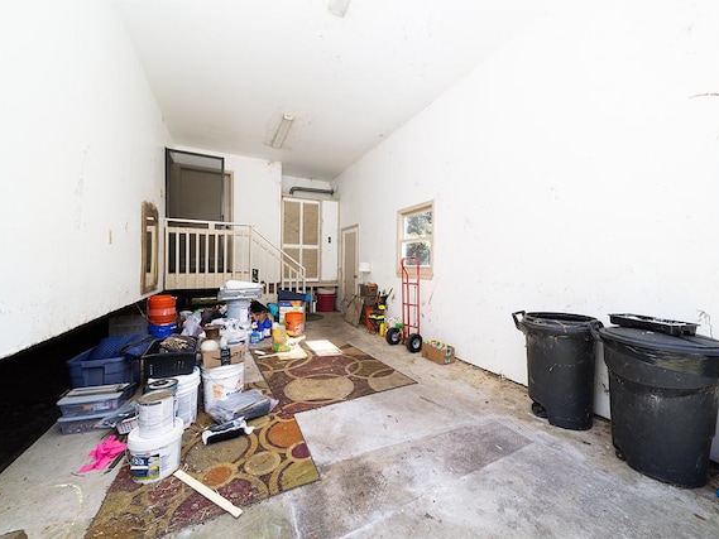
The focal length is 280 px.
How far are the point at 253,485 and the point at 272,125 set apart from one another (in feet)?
16.4

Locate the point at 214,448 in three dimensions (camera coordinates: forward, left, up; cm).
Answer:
(183, 92, -115)

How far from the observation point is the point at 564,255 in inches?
92.6

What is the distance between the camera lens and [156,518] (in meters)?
1.32

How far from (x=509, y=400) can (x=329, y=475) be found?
1723 mm

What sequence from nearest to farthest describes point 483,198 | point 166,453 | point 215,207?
point 166,453 → point 483,198 → point 215,207

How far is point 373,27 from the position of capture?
2.76m

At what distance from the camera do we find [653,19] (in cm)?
183

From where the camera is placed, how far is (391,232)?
496 cm

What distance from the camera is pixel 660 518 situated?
125 cm

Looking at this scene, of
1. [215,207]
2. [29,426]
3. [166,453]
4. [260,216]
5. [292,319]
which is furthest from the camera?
[260,216]

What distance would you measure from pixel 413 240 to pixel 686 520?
3654 mm

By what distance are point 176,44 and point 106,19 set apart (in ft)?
2.45

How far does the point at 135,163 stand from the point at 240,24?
1890 millimetres

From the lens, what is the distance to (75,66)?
1959mm

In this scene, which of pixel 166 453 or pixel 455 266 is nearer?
pixel 166 453

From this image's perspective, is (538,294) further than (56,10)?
Yes

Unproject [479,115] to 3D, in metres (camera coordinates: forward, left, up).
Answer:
(3.19, -1.42, 1.81)

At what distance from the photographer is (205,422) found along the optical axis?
2.15 metres

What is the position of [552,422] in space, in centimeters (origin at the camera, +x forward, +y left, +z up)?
(201, -146, -114)

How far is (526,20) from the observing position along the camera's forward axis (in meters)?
2.58

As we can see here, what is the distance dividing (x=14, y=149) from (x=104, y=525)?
1.77m
